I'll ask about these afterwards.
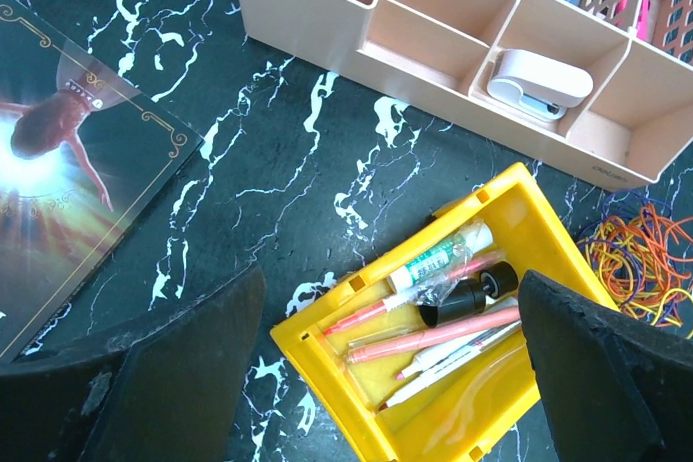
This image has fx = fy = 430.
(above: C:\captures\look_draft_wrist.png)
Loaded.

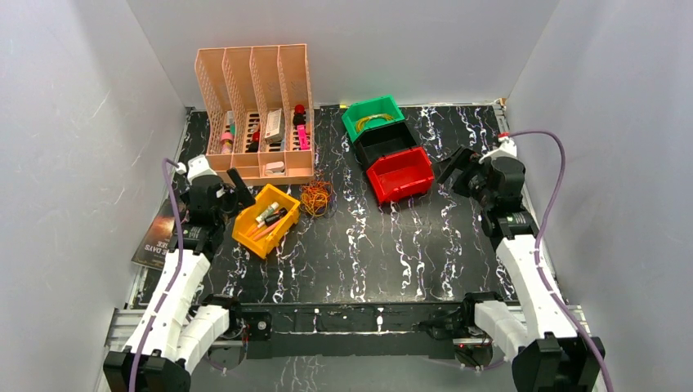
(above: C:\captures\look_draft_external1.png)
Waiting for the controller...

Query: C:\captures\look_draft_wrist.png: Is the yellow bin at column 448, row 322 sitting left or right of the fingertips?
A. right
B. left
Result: A
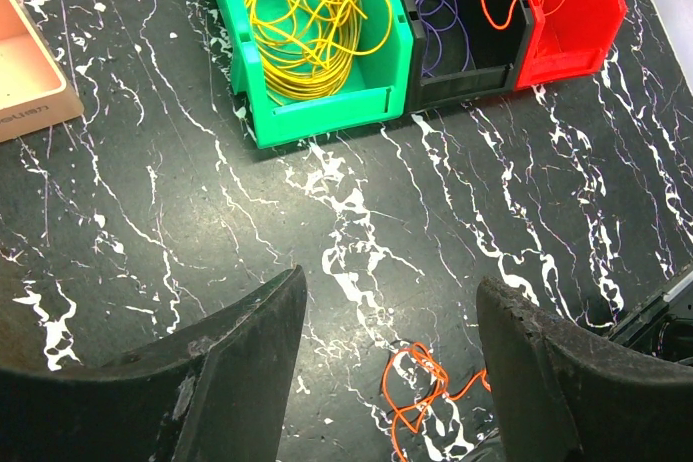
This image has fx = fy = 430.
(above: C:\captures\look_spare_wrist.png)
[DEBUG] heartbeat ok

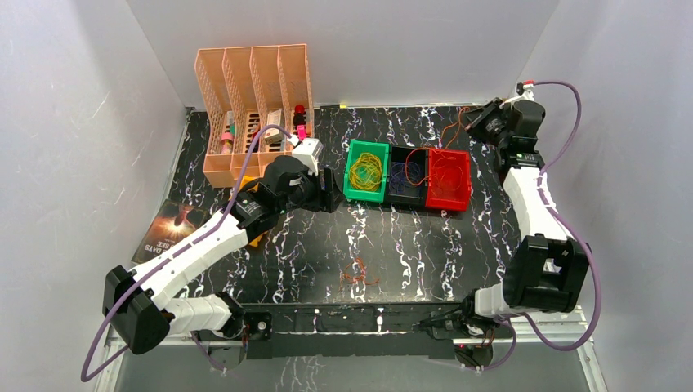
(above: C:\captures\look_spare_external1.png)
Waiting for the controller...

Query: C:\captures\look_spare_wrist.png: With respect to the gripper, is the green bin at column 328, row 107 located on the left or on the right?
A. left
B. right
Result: A
